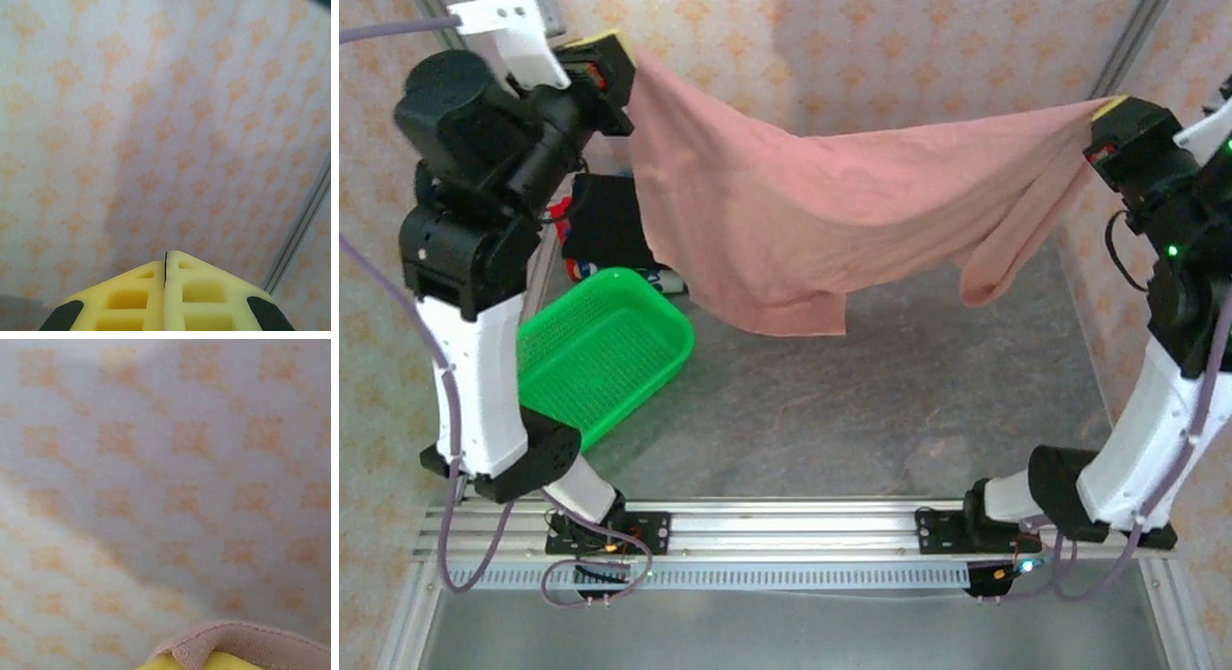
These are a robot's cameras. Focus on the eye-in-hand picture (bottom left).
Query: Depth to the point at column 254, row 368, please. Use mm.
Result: 561 millimetres
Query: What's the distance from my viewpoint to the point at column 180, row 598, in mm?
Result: 759 millimetres
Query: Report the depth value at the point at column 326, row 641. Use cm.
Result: 79.3 centimetres
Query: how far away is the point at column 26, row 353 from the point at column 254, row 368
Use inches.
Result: 10.4 inches
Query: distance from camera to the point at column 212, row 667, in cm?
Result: 8.4 centimetres
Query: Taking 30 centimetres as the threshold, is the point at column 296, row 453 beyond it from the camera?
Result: Yes
